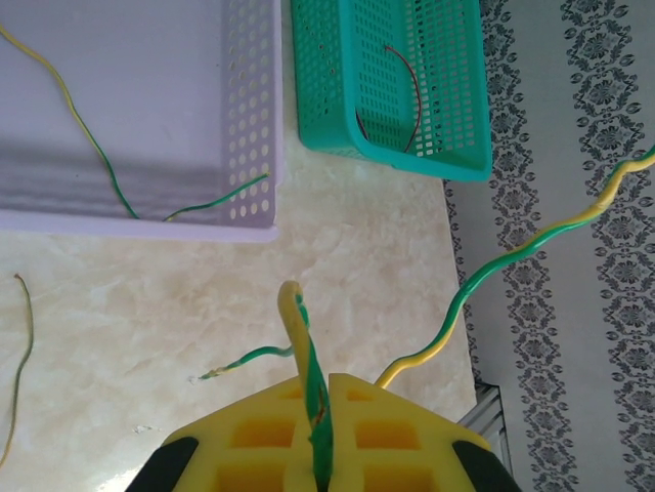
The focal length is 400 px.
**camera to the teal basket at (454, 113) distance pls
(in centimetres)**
The depth of the teal basket at (454, 113) is 52.1 centimetres.

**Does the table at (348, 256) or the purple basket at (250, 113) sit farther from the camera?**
Ranking the table at (348, 256) and the purple basket at (250, 113) by depth, the farther comes out as the table.

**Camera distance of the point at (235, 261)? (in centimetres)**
In camera coordinates, the point at (235, 261) has a depth of 36.8 centimetres.

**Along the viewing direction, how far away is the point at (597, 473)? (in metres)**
Seen from the camera, the point at (597, 473) lies at a depth of 0.597 metres.

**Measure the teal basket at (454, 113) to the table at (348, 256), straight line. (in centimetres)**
The vector from the teal basket at (454, 113) to the table at (348, 256) has a length of 24.0 centimetres.

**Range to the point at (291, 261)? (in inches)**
The distance between the lens and the point at (291, 261) is 16.2 inches.

